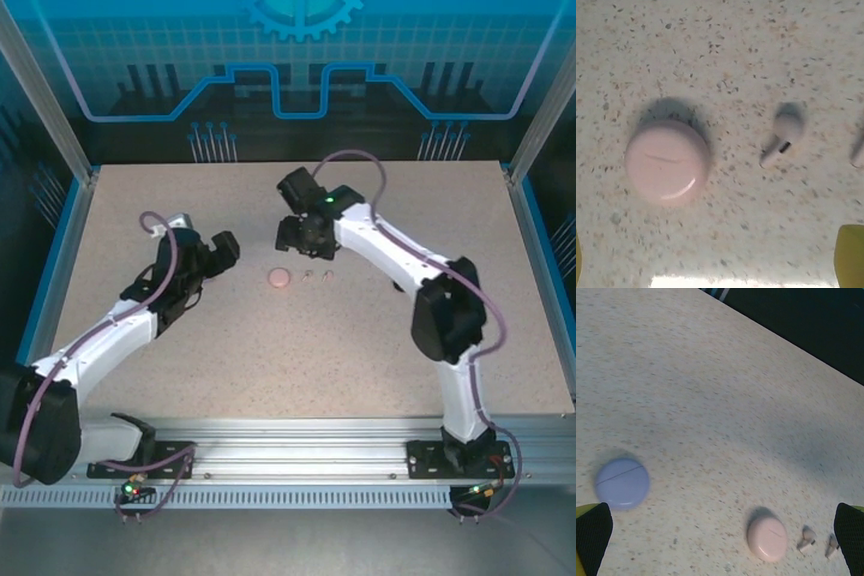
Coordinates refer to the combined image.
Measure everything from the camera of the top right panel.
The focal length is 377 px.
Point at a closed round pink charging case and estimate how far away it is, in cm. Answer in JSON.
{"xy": [667, 162], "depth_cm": 20.5}
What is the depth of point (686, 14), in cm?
21.6
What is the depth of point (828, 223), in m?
0.21
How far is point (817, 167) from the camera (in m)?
0.21
